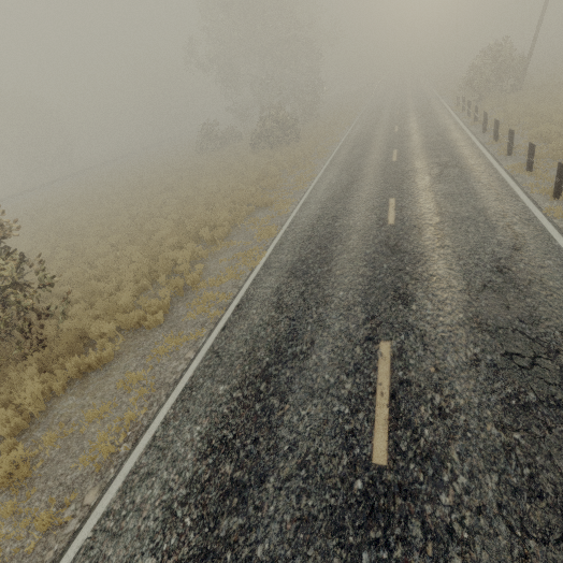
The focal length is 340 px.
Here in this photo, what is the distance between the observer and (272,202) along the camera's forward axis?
1520 cm

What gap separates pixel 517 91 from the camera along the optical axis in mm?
24326

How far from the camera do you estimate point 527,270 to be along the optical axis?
23.2 feet

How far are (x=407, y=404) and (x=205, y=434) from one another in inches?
120

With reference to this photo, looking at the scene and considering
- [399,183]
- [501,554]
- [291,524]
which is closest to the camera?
[501,554]

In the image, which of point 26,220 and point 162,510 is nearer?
point 162,510

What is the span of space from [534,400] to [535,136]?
1521 cm

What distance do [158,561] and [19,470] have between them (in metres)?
3.22

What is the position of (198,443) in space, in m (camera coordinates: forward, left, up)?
(5.22, 1.26, -2.43)

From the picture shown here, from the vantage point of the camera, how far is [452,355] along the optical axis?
5552mm

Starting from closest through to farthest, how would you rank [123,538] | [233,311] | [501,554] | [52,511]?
[501,554], [123,538], [52,511], [233,311]

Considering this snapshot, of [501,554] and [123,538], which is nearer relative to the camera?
[501,554]

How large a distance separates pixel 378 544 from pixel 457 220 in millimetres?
8284

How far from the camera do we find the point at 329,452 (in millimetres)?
4595

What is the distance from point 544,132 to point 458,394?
49.2 feet

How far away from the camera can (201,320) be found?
8500mm

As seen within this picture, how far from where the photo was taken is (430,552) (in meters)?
3.50

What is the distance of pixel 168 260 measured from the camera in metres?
11.3

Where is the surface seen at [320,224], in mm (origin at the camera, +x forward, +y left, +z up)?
(11564, -1310, 1947)

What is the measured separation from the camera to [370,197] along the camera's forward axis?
12.6m

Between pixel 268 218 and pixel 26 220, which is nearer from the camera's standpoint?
pixel 268 218

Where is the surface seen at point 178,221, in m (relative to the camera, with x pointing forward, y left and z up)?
(15.26, 4.62, 2.69)

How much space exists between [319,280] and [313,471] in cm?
466
